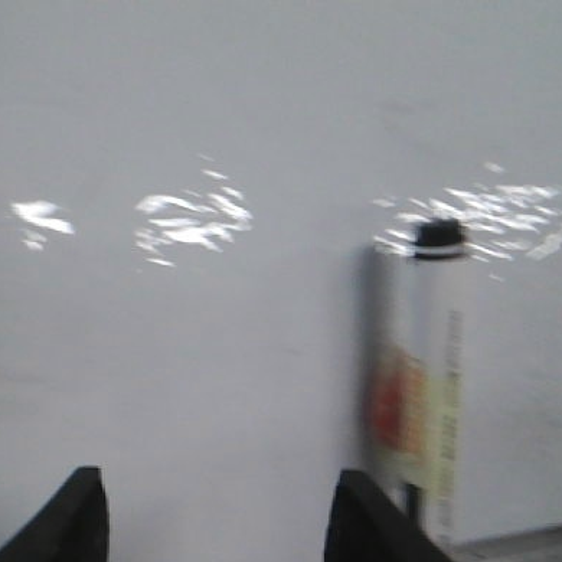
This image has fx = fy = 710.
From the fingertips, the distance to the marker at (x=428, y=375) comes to 139 millimeters.
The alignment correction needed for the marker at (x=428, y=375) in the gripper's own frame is 70 millimeters right and 29 millimeters down.
